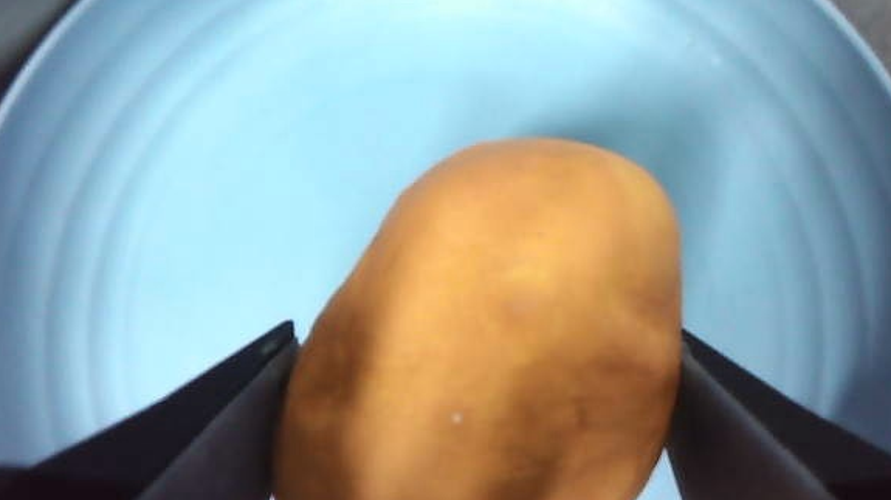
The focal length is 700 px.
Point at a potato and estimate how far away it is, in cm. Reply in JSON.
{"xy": [495, 285], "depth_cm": 9.5}
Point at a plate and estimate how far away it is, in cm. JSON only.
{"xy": [434, 22], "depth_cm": 16.0}
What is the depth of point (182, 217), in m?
0.159
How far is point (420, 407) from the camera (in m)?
0.089
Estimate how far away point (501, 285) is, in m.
0.095
